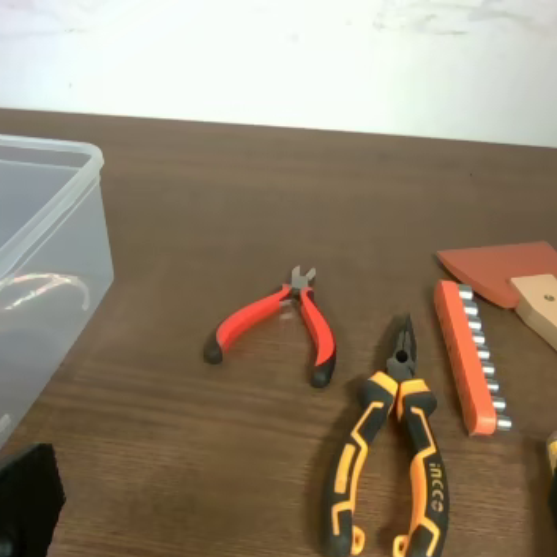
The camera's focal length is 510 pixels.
the orange bit holder how wide

24mm.

Let me know the depth of the tools at (344, 513).

224mm.

